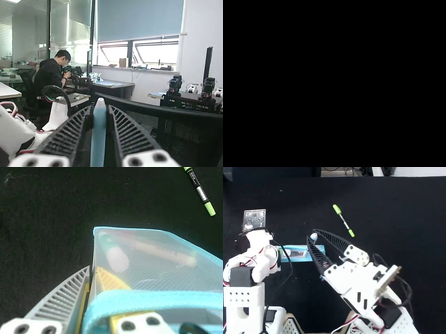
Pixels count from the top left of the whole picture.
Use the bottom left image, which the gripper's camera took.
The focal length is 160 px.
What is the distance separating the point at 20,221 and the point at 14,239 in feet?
0.133

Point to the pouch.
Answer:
(149, 267)

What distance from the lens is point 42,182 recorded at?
0.339m

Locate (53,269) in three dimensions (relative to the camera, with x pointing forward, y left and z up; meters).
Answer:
(0.327, 0.111, -0.043)

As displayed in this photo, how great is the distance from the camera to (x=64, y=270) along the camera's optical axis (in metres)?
0.327

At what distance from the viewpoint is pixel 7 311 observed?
12.33 inches

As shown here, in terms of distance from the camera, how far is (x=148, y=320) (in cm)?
7.3

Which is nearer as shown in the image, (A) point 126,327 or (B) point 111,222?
(A) point 126,327

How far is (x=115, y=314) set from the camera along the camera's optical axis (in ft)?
0.253

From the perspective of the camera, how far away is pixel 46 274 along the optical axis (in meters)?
0.325

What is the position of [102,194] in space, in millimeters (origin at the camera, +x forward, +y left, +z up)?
(342, 12, 116)

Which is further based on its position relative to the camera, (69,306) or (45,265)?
(45,265)

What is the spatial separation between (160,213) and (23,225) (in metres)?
0.287

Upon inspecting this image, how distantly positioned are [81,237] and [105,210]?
0.077m

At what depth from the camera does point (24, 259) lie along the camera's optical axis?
327 millimetres

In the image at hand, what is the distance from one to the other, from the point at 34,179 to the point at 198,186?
13.80 inches

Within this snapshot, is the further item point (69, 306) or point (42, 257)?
point (42, 257)

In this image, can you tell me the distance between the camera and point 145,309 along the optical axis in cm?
8.0
